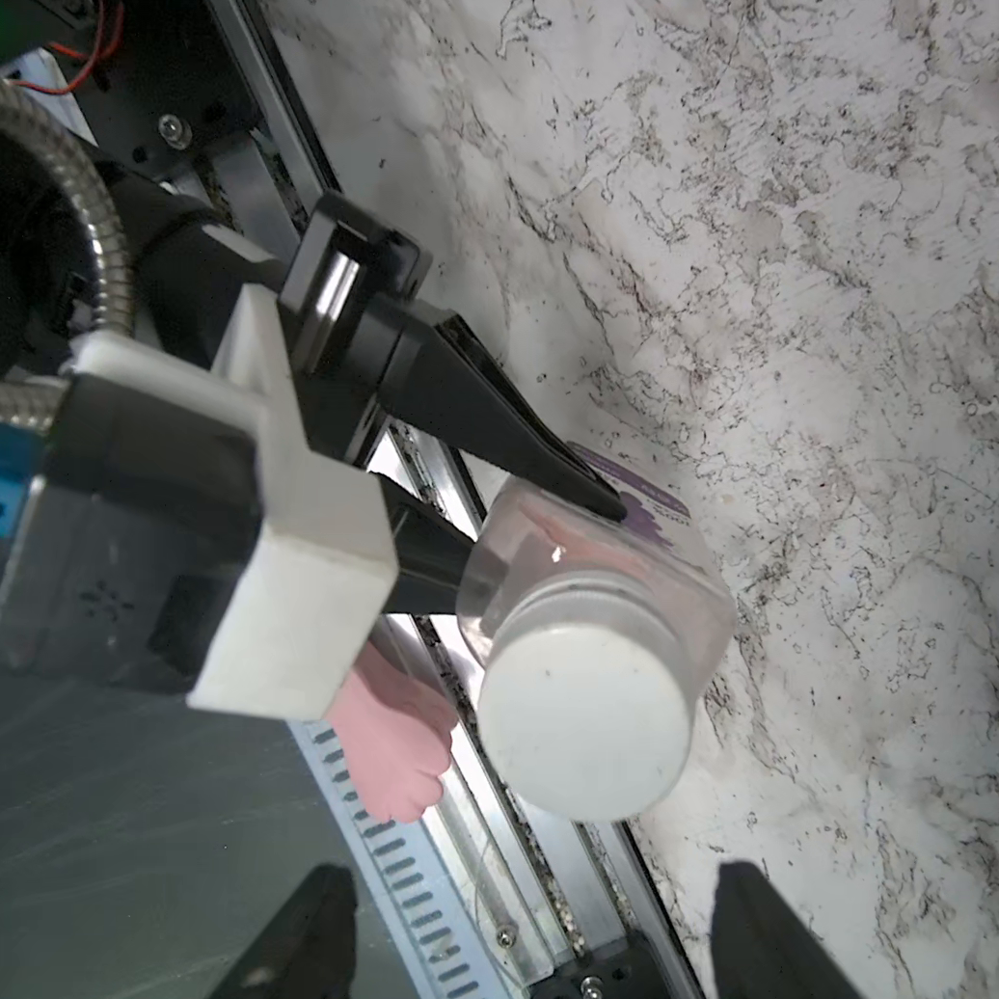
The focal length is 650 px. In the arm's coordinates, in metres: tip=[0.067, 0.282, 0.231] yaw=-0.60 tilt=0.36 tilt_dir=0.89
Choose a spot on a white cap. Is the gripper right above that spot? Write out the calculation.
White cap: pixel (582, 704)
Going straight down, the gripper lands at: (542, 794)
Gap right in the picture ≈ 0.007 m
Gap up in the picture ≈ 0.020 m
Picture right, in the arm's axes = (cos(yaw), sin(yaw)) = (cos(-0.60), sin(-0.60)) = (0.825, -0.565)
Picture up, in the arm's axes = (-sin(yaw), cos(yaw)) = (0.565, 0.825)
Move = gap right · picture right + gap up · picture up = 0.007 · (0.825, -0.565) + 0.020 · (0.565, 0.825) = (0.017, 0.013) m
Goal = tip + move = (0.067, 0.282) + (0.017, 0.013) = (0.084, 0.295) m
Distance to move = √(0.017² + 0.013²) = 0.021 m
Lined up (within 0.02 m)? 0.021 ≥ 0.02, so no
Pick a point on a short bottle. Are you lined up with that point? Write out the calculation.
Short bottle: pixel (596, 607)
Going straight down, the gripper lands at: (542, 794)
Gap right in the picture ≈ 0.010 m
Gap up in the picture ≈ 0.036 m
Picture right, in the arm's axes = (cos(yaw), sin(yaw)) = (cos(-0.60), sin(-0.60)) = (0.825, -0.565)
Picture up, in the arm's axes = (-sin(yaw), cos(yaw)) = (0.565, 0.825)
Move = gap right · picture right + gap up · picture up = 0.010 · (0.825, -0.565) + 0.036 · (0.565, 0.825) = (0.029, 0.024) m
Goal = tip + move = (0.067, 0.282) + (0.029, 0.024) = (0.096, 0.306) m
Distance to move = √(0.029² + 0.024²) = 0.038 m
Lined up (within 0.02 m)? 0.038 ≥ 0.02, so no
